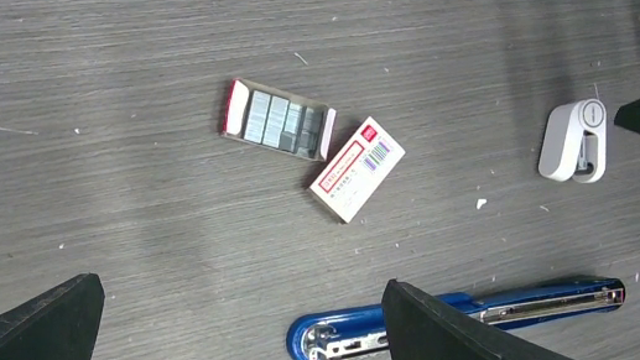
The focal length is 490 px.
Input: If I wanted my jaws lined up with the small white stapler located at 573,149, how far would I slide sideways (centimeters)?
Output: Right: 26.0 centimeters
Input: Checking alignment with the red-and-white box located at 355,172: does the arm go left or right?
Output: Right
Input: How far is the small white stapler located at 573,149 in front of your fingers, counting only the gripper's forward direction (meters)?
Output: 0.211 meters
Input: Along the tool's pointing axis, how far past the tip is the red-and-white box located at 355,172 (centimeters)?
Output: 16.4 centimeters
